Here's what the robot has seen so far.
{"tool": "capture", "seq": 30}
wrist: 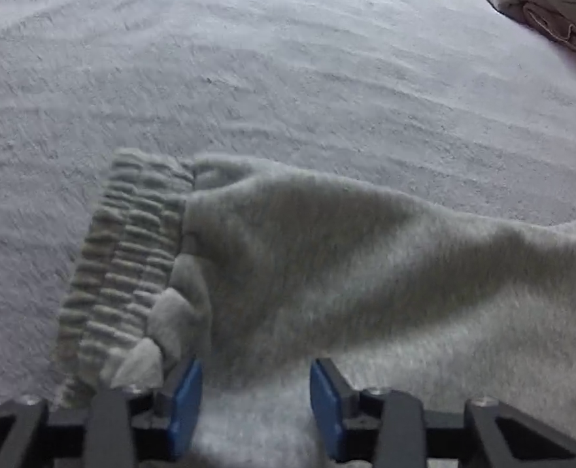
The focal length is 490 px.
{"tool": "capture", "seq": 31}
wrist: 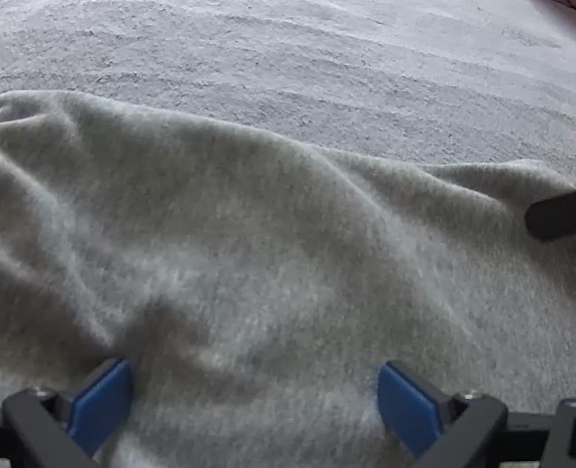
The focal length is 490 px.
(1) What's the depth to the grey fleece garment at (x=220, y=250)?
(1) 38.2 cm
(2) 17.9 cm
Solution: (2)
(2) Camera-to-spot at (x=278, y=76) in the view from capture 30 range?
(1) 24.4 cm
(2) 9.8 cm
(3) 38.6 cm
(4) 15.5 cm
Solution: (3)
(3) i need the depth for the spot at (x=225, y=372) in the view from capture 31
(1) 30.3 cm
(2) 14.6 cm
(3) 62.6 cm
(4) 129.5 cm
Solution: (2)
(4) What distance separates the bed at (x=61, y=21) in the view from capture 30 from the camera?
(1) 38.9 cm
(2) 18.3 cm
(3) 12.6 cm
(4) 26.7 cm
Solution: (1)
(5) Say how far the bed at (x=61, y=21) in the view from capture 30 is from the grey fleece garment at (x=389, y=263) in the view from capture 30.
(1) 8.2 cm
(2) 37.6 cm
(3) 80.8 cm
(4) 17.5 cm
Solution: (2)
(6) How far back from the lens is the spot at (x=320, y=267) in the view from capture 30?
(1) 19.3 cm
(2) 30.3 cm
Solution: (1)
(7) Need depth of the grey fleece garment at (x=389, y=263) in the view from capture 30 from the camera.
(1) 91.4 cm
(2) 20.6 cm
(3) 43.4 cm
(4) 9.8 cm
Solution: (2)
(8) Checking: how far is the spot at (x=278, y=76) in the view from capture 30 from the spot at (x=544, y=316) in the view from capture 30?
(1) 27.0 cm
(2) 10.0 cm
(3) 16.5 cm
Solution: (1)
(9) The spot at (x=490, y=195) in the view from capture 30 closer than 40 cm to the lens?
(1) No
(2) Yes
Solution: (2)
